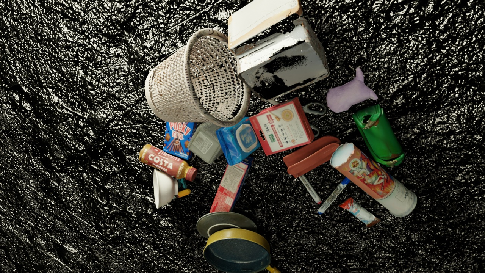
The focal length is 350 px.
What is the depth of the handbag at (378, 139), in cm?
77.3
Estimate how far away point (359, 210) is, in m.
0.888
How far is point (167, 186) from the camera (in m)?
1.021
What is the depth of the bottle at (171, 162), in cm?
103.1
